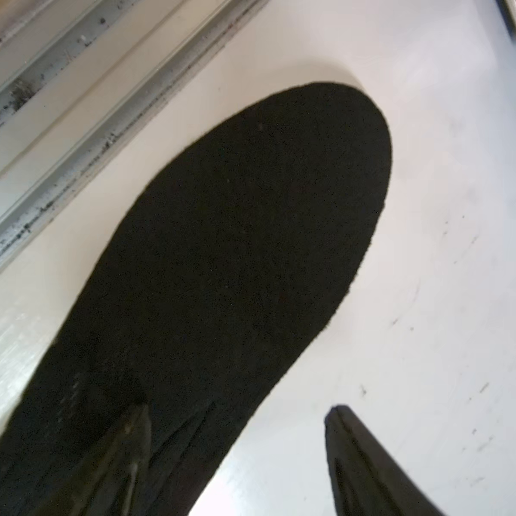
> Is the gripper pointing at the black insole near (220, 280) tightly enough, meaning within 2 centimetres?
No.
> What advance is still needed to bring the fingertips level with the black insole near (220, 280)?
0.8 inches.
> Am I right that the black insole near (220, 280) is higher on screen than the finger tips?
Yes.
